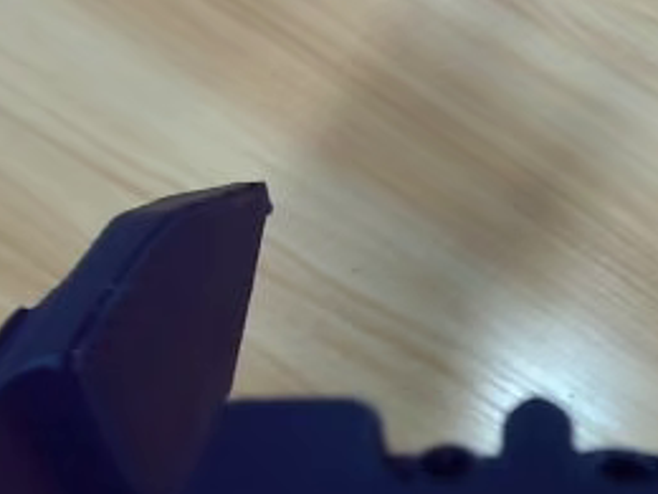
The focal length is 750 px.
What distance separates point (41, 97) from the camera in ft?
1.111

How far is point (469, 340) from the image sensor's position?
30.6cm

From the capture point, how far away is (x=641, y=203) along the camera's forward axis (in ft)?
0.979

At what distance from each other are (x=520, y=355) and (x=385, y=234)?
0.245ft

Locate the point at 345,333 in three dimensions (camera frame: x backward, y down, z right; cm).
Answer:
(-31.4, 3.5, 0.7)

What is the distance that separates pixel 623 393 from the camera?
294mm

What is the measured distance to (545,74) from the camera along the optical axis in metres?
0.309

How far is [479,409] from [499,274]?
55 mm

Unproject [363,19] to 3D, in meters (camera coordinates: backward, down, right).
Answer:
(-0.322, -0.096, 0.014)

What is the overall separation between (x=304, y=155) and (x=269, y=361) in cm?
8.4

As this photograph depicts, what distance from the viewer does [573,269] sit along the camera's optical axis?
301 millimetres

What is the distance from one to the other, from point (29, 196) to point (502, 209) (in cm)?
18.6

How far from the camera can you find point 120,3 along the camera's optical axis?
0.337m

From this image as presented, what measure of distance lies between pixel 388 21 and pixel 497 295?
0.408 ft

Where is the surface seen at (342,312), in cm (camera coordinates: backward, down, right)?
(-31.5, 2.7, 0.6)

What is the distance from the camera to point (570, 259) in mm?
301

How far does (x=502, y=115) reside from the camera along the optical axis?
310mm
